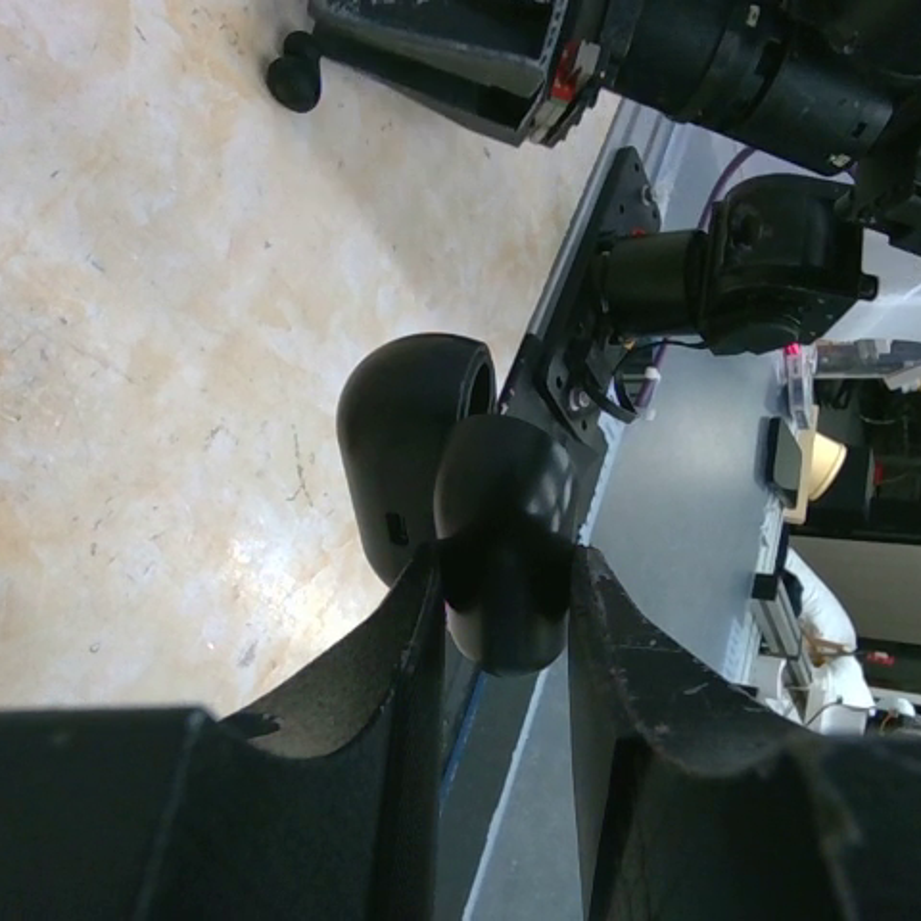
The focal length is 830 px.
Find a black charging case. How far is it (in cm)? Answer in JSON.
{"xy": [411, 432], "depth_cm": 13.6}
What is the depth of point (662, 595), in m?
0.644
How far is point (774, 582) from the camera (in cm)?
87.5
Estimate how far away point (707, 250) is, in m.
0.459
